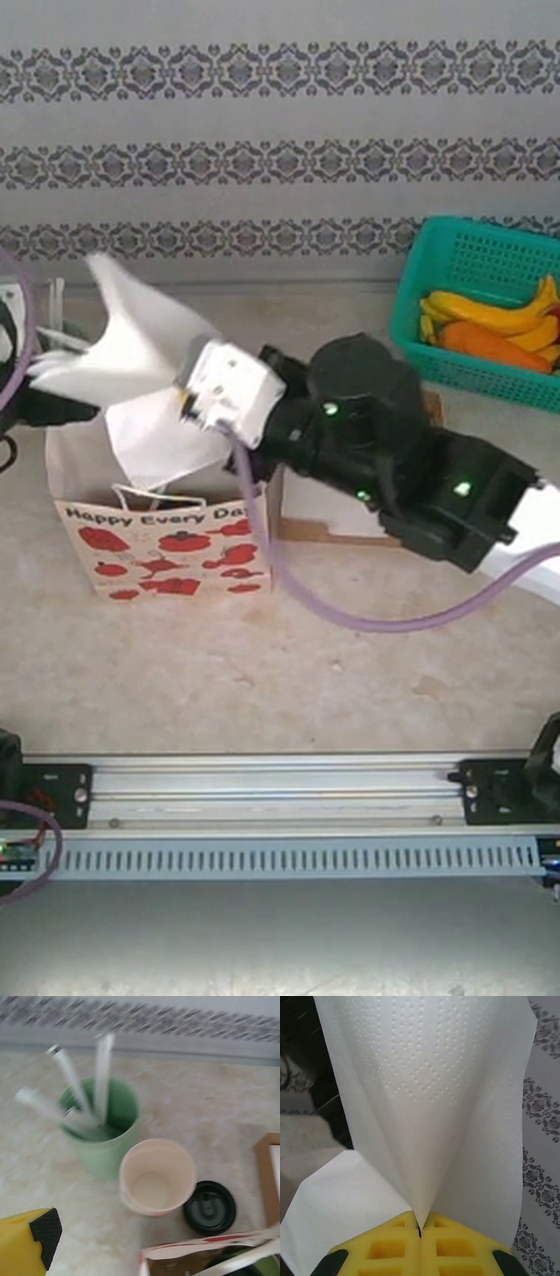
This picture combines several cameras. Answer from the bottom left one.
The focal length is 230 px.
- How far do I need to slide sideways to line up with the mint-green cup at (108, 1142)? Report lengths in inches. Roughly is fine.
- left 3 inches
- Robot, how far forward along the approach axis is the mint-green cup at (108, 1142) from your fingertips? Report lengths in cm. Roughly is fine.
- approx. 17 centimetres
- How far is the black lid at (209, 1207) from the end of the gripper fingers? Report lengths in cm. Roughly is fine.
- approx. 32 centimetres
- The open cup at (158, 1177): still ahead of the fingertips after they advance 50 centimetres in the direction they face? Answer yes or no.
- no
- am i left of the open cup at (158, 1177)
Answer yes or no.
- no
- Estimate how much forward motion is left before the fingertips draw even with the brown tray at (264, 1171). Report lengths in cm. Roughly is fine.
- approx. 30 centimetres
